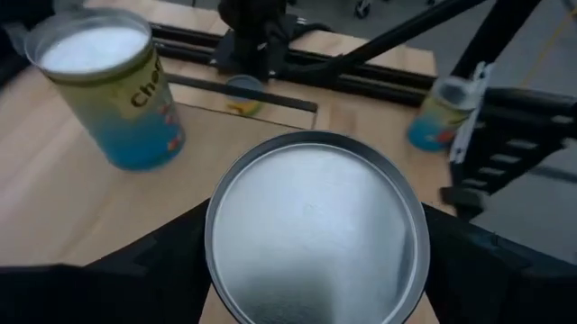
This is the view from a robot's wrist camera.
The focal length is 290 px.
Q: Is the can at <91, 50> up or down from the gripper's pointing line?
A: Up
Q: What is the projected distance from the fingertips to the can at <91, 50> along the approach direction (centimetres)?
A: 9.0 centimetres
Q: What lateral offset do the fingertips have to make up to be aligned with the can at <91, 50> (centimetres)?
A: Left: 13.1 centimetres
